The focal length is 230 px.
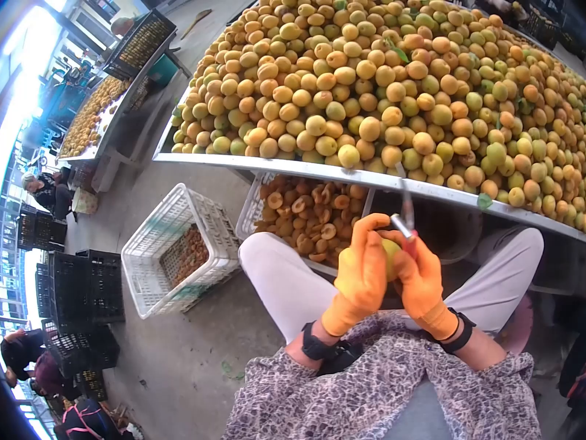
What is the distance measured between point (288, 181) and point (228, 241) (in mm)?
339

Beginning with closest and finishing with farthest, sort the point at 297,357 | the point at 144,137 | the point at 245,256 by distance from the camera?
the point at 297,357 < the point at 245,256 < the point at 144,137

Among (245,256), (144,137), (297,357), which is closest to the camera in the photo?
(297,357)

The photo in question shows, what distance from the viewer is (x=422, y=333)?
0.818 feet

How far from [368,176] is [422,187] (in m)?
0.109

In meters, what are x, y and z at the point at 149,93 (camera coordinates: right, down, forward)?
(-1.263, -1.086, 1.420)

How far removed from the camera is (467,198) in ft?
1.106

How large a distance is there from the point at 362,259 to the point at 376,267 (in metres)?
0.020

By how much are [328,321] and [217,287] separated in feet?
2.479

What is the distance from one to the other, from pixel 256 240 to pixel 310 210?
0.707 ft

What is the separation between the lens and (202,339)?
893 mm

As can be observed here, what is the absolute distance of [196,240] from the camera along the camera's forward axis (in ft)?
3.214

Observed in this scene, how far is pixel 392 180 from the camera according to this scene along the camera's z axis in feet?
1.274

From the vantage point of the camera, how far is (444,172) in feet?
1.228

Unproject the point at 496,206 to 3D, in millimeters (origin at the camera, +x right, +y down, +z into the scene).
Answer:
(409, -27, 314)

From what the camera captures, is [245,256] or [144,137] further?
[144,137]

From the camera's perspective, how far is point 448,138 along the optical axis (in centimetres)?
36.1

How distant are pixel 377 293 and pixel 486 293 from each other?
0.312m

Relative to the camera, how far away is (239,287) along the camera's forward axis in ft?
2.844

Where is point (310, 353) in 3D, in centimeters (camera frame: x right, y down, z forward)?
(2.3, 19.4, 28.4)

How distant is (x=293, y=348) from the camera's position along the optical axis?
12.14 inches
